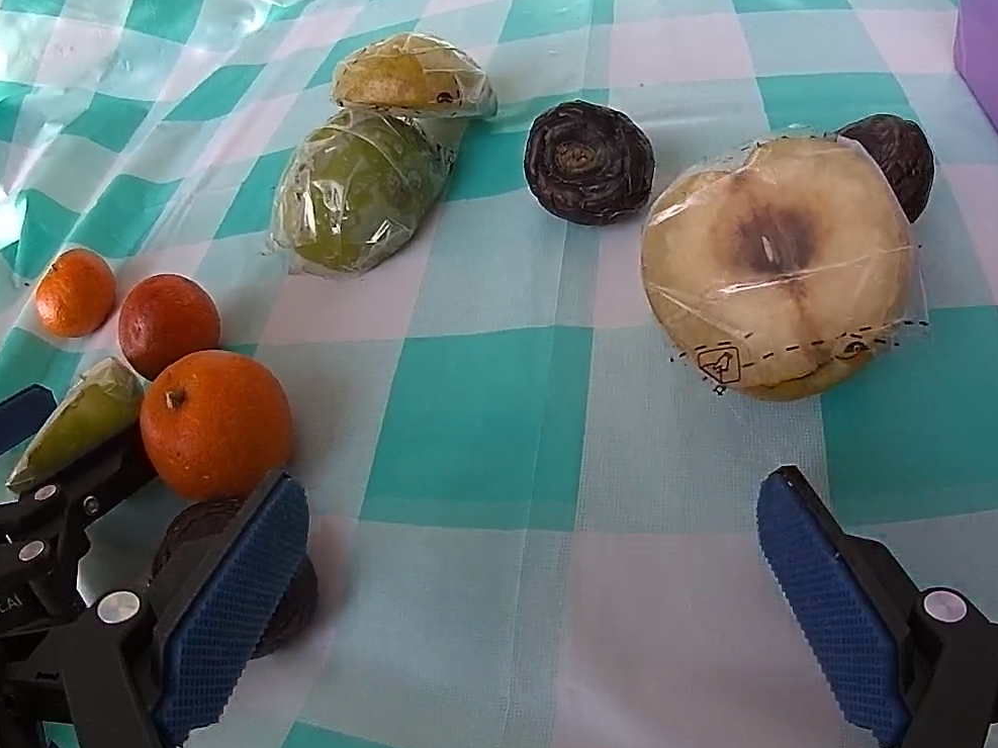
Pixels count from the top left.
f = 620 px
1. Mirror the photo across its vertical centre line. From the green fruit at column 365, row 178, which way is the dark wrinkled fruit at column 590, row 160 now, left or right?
left
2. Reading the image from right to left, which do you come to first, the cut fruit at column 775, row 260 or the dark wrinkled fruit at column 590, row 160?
the cut fruit
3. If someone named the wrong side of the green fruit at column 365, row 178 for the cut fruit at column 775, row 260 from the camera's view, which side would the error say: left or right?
left
